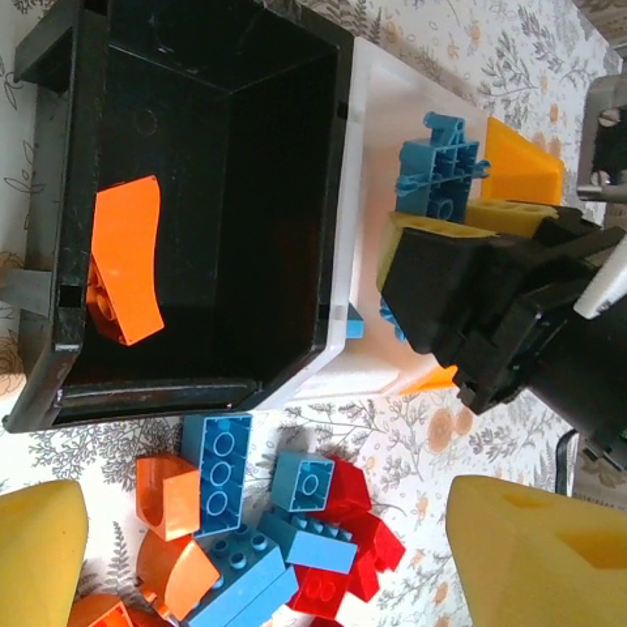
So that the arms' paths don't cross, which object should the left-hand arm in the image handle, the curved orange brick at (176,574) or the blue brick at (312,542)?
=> the curved orange brick
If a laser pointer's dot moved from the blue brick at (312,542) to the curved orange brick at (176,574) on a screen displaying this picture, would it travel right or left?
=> left
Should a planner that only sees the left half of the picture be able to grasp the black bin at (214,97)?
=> yes
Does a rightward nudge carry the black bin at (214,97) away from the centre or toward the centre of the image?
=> toward the centre
